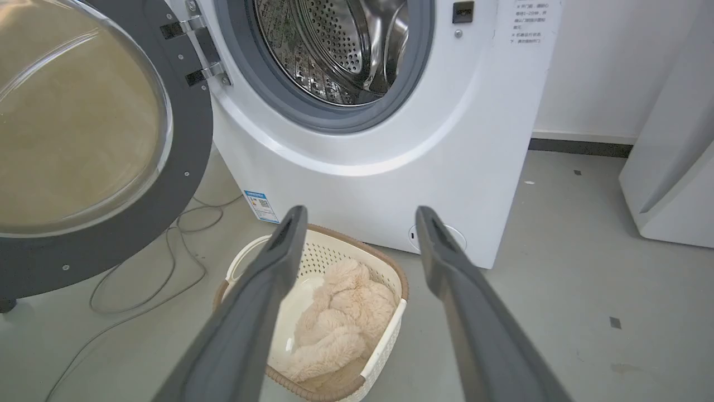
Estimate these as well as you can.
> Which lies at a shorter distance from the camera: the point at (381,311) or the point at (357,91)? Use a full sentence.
Of the point at (381,311) and the point at (357,91), the camera is closer to the point at (381,311).
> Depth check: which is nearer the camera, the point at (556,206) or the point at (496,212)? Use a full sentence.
From the camera's viewpoint, the closer of the point at (556,206) and the point at (496,212) is the point at (496,212).
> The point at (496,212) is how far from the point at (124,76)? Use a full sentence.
The actual distance between the point at (124,76) and the point at (496,212) is close to 23.9 in.
